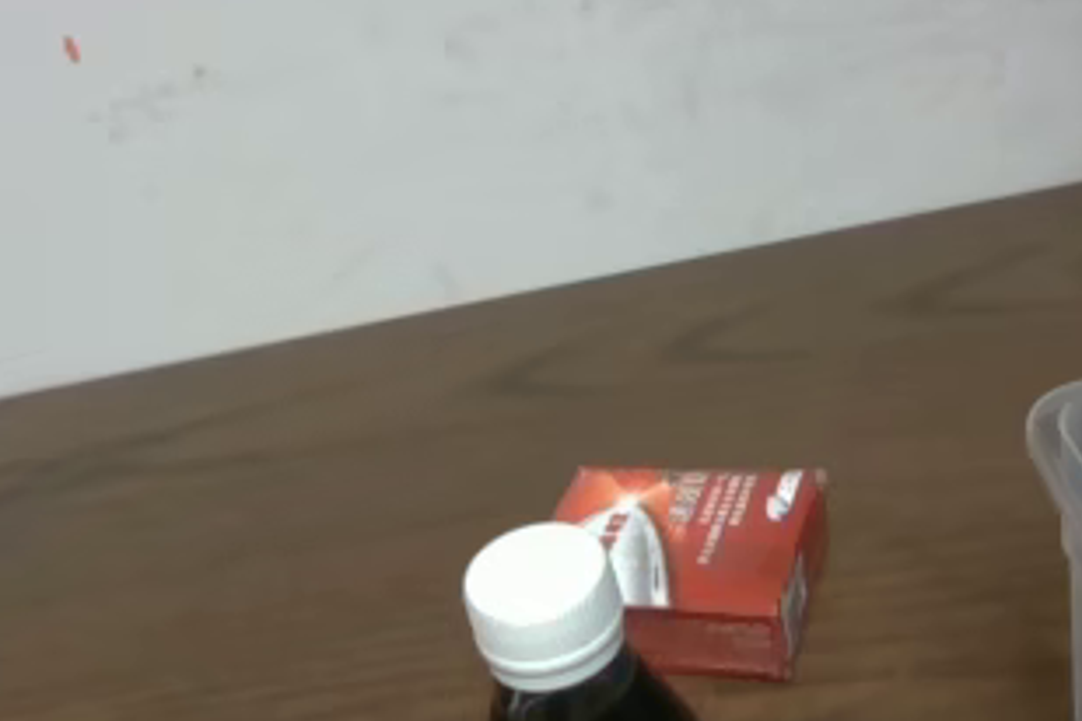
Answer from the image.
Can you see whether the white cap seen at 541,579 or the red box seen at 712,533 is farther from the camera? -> the red box
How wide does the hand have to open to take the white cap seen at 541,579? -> around 2.9 cm
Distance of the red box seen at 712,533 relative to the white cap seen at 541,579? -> around 13.4 cm
